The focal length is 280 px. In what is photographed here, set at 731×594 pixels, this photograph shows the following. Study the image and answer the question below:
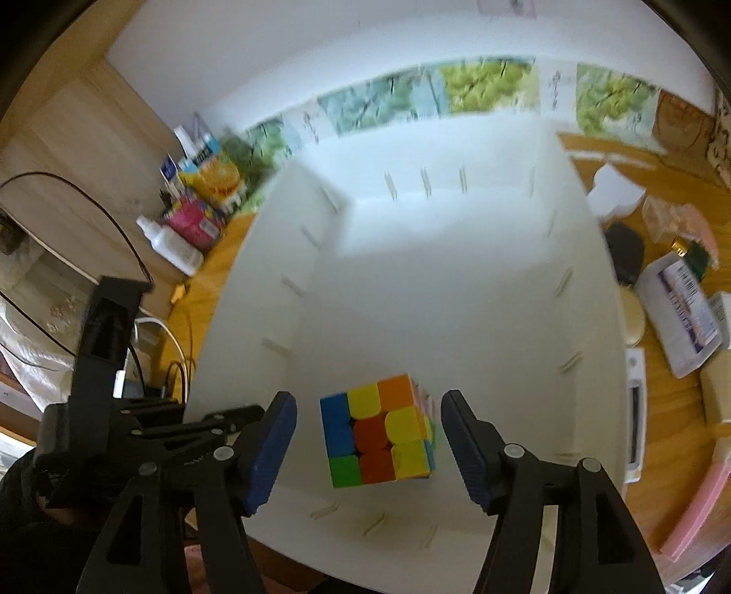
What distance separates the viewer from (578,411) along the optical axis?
13.7 cm

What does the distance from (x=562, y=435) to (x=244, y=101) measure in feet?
1.75

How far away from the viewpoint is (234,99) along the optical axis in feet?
0.94

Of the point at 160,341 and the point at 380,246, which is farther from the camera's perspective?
the point at 160,341

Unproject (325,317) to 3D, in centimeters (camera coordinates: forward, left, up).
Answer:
(25.1, 4.0, 0.3)

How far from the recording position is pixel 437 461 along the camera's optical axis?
0.562ft

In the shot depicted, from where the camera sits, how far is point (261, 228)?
0.21m

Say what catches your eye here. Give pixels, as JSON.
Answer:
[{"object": "puzzle cube", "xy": [378, 432]}]

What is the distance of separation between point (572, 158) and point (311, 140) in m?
0.37

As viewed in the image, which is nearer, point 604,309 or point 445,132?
point 604,309

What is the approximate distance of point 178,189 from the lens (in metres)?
0.30

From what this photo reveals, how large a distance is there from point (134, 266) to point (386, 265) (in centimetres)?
35.7

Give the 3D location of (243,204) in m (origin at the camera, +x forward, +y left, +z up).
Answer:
(0.410, 0.211, 0.195)

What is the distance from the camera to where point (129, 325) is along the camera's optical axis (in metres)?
0.09

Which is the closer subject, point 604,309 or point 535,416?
point 604,309

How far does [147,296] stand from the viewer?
0.32 meters

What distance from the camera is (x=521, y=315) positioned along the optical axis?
0.623ft

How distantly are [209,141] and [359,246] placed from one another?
30.4cm
